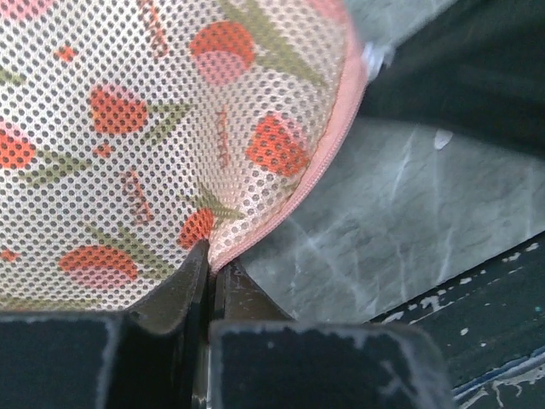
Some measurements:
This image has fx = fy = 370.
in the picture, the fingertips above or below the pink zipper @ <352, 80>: below
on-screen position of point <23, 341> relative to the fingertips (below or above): below
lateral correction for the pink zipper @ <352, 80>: right 4.5 centimeters
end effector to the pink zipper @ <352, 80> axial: 2.7 centimeters
